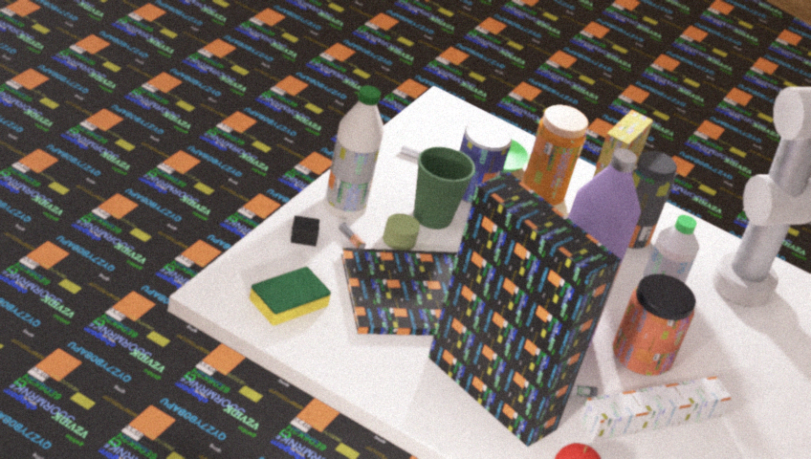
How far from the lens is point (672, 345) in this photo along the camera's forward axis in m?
2.002

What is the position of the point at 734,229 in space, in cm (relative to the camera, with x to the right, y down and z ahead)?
(80.7, -0.1, 362.9)

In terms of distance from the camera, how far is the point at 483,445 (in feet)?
6.150

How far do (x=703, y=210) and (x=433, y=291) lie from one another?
1745 mm

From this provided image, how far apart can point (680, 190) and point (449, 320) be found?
191.2 cm

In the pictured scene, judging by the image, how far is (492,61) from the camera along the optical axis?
13.167 feet

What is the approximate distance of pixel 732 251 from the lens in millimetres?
2241

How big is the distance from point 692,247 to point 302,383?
0.607 meters

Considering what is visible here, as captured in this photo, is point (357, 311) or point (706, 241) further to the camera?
point (706, 241)

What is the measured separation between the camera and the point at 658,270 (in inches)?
84.49

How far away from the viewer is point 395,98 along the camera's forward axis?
3.779 metres

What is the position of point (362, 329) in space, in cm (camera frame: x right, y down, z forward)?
(-5.7, 13.4, 198.5)

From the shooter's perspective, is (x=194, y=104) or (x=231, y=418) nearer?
(x=231, y=418)

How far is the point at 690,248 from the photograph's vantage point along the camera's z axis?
2121 millimetres

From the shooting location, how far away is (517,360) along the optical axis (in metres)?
1.846

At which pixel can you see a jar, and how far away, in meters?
(556, 153), 2.228 meters

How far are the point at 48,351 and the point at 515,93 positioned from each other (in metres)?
1.557

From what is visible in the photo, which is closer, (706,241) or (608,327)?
(608,327)
